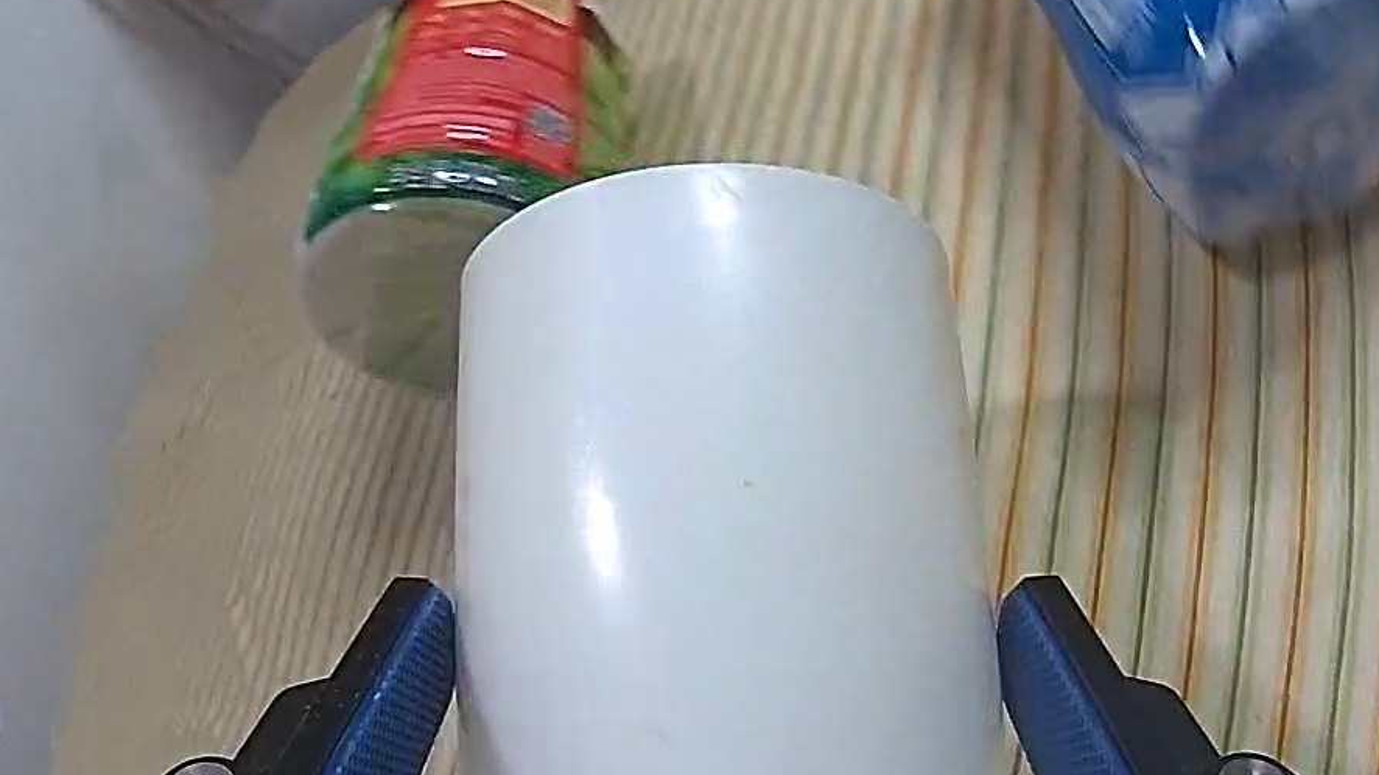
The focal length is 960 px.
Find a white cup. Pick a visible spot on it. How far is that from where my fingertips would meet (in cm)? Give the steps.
Where the fingertips would meet: pixel (733, 605), depth ≈ 12.9 cm
White cup: pixel (732, 757), depth ≈ 8.8 cm
Forward = object depth - fingertip depth = 8.8 - 12.9 = -4.1 cm
Right of the fingertips ≈ 0.0 cm
Down from the fingertips ≈ 0.4 cm
Straight-line distance = √(forward² + right² + down²) = √((-4.1)² + 0.0² + 0.4²) = 4.1 cm
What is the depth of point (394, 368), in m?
0.243
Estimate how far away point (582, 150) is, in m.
0.219
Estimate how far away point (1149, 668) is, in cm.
14.7
